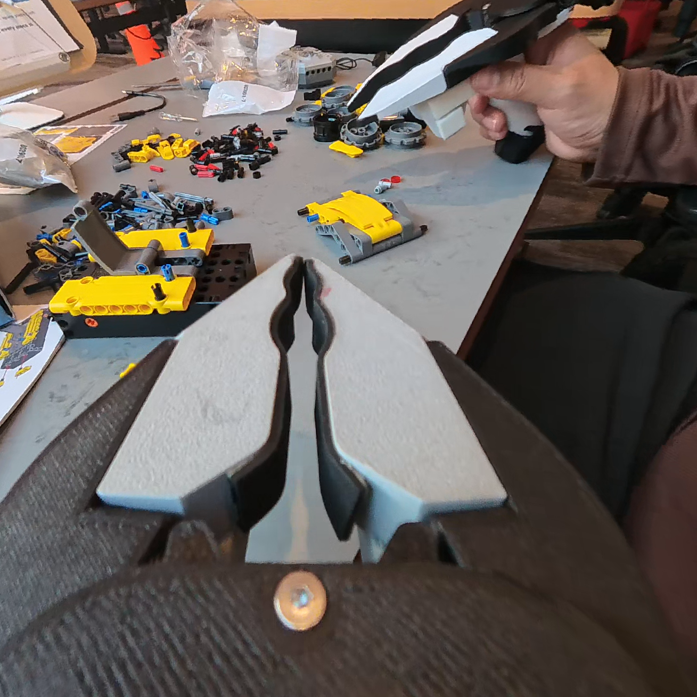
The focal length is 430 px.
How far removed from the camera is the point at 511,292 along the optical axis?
1.246 feet

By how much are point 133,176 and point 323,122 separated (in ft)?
0.643

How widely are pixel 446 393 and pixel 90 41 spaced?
2.314ft

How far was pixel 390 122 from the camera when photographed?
0.405 m

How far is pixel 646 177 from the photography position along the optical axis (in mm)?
357

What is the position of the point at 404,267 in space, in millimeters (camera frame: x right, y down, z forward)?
(34, -54, 273)

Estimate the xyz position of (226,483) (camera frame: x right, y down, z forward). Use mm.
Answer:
(-20, 20, 68)

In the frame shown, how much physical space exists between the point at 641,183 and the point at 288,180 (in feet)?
0.964

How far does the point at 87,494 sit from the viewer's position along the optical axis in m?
0.064

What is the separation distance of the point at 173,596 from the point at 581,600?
0.050m

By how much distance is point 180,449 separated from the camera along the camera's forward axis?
0.071 m

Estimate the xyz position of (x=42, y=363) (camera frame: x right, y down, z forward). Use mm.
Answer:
(-167, 7, 219)

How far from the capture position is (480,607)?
5.5cm

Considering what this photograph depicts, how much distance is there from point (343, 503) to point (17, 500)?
0.167 ft

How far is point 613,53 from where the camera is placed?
130.3cm

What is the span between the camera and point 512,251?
29.6 centimetres

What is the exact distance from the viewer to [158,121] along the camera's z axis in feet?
1.627
